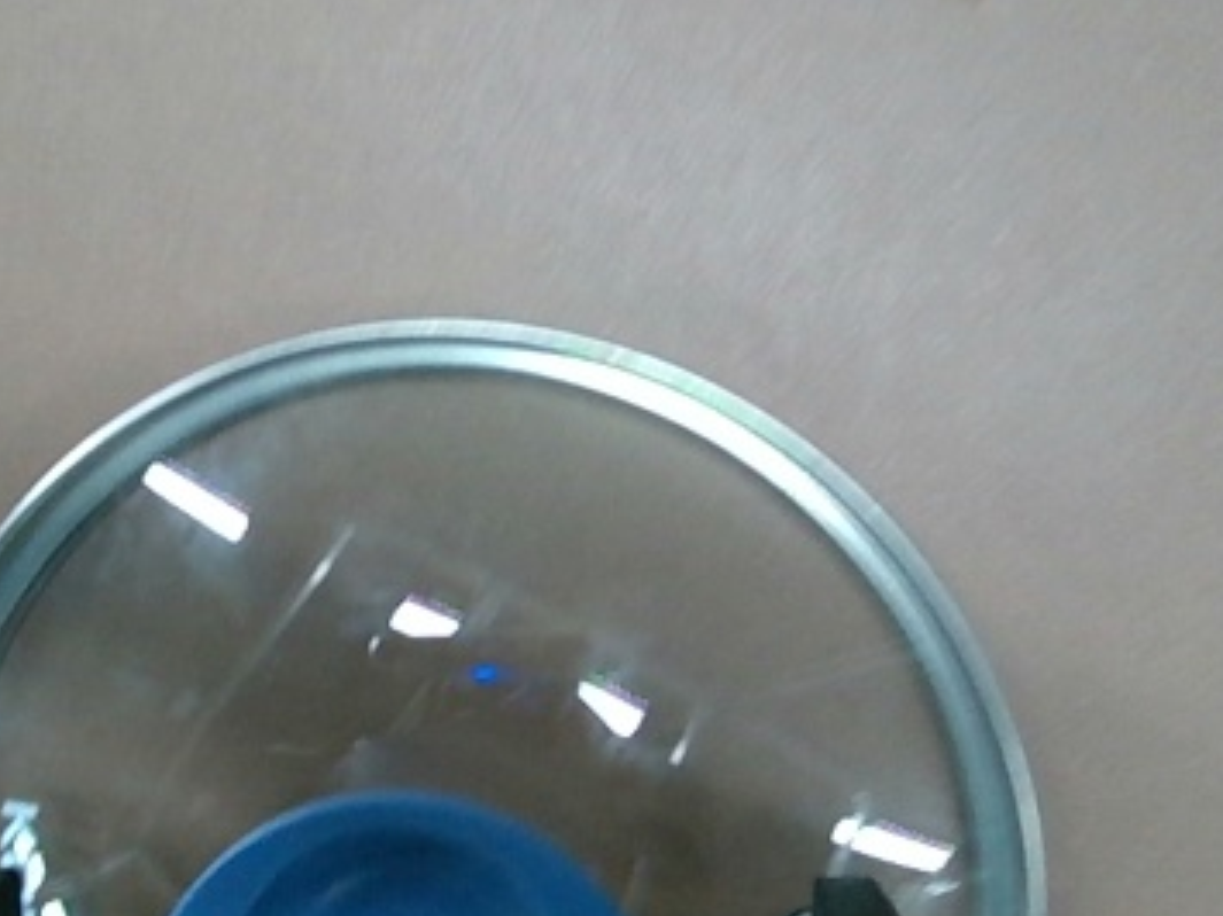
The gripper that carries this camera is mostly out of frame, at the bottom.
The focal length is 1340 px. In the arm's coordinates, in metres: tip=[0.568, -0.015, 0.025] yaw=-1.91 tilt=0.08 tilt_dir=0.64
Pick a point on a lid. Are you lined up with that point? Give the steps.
Lid: pixel (508, 569)
Spot straight below the gripper: (423, 901)
Offset right in the picture ~ 0.008 m
Offset up in the picture ~ 0.035 m
Picture right, in the arm's axes = (cos(yaw), sin(yaw)) = (cos(-1.91), sin(-1.91)) = (-0.333, -0.943)
Picture up, in the arm's axes = (-sin(yaw), cos(yaw)) = (0.943, -0.333)
Move = offset right * picture right + offset up * picture up = 0.008 * (-0.333, -0.943) + 0.035 * (0.943, -0.333) = (0.030, -0.019) m
New position = tip + move = (0.568, -0.015) + (0.030, -0.019) = (0.598, -0.034) m
Length of the move = sqrt(0.030**2 + (-0.019)**2) = 0.036 m
Lined up (within 0.02 m)? 0.036 >= 0.02, so no
